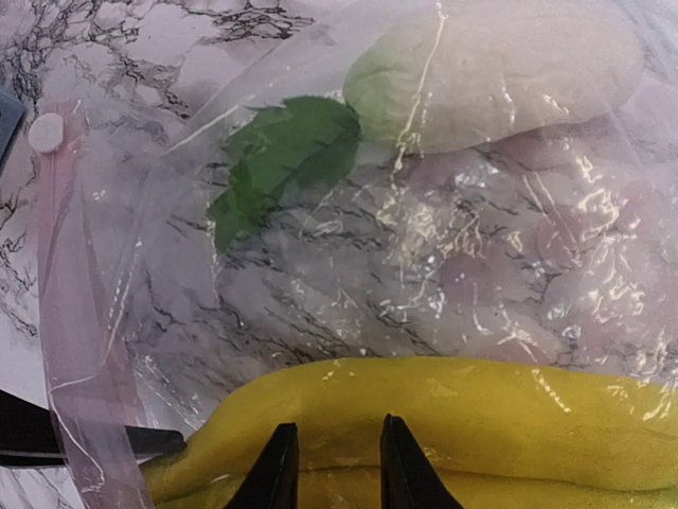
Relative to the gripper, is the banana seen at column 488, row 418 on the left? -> no
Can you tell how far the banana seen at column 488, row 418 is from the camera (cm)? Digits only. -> 9.5
